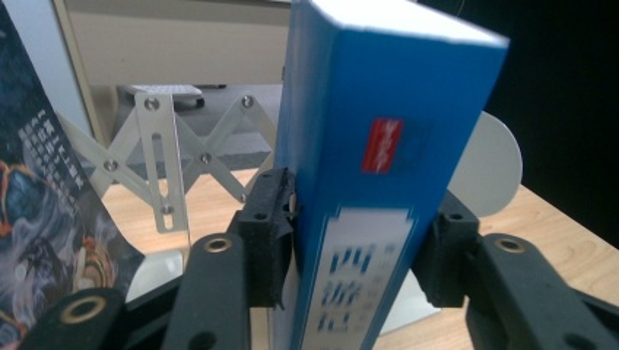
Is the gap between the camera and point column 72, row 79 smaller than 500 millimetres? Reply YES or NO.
NO
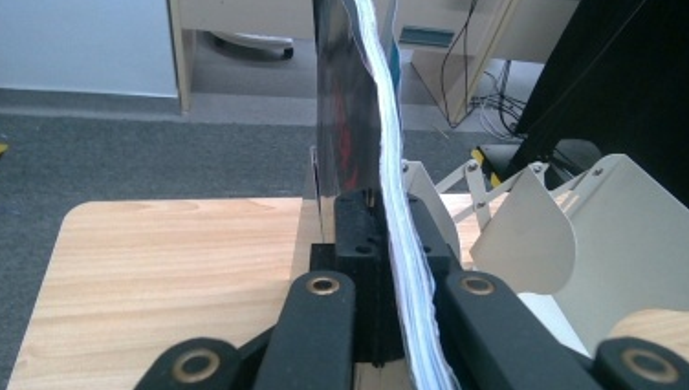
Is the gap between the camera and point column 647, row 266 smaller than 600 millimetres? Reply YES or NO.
YES
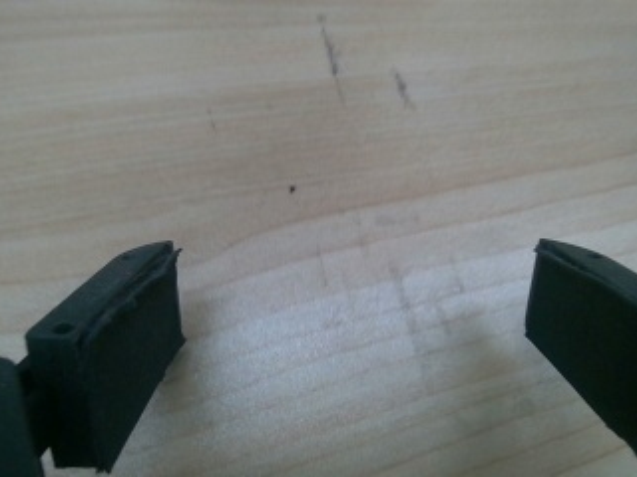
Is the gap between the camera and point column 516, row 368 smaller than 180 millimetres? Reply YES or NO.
YES
